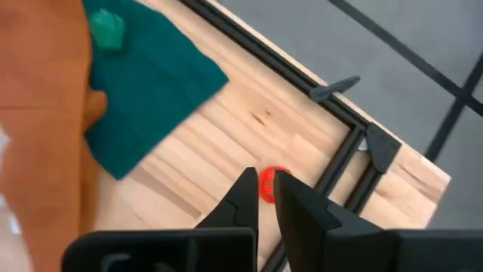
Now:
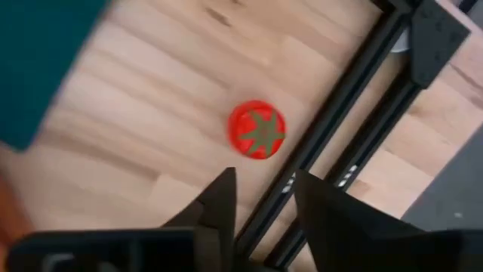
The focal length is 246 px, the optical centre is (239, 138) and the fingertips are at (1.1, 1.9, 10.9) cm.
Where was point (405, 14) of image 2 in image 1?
[362, 130]
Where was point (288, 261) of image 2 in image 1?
out of view
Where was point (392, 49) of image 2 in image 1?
[358, 148]
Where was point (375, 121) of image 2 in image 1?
[355, 194]
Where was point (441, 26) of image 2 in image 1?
[384, 138]
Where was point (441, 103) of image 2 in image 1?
[399, 191]
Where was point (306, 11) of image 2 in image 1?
[306, 122]
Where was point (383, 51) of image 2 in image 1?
[352, 148]
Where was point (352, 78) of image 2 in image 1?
[336, 162]
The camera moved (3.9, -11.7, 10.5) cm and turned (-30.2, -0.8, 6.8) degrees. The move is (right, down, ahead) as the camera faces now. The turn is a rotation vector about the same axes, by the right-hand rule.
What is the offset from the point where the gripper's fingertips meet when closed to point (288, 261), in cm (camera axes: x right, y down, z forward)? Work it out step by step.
Same point in image 1: out of view, so can't triangulate
Depth ≈ 29.7 cm
Right of the camera ≈ 6.1 cm
Down from the camera ≈ 15.0 cm
From the fingertips = (right, down, depth) - fingertips = (6.1, 15.0, 29.7) - (1.1, 1.9, 10.9) = (5.0, 13.1, 18.8) cm
Would closing now pinch that exact spot? no
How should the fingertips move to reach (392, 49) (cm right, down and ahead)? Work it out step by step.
Same point in image 1: (358, 148)
Lens distortion: small
With the camera's turn undone = (358, 148) rotated by (30.2, 0.8, -6.8) degrees = (372, -10)
Parallax in y = -10 - 49 = -59 px
Pixels from centre = -10 - 138 = -148 px
Depth = (focal length · move down - pixels from centre · move ahead) / parallax = (246 · (-11.7) - (-148) · 10.5) / (-59) = (-2878.2 - (-1554)) / (-59) = -1324.2 / (-59) = 22.4 cm
Right of the camera ≈ 14.2 cm
Down from the camera ≈ -8.2 cm
From the fingertips = (right, down, depth) - fingertips = (14.2, -8.2, 22.4) - (1.1, 1.9, 10.9) = (13.1, -10.1, 11.5) cm
Would closing now pinch that exact spot? no
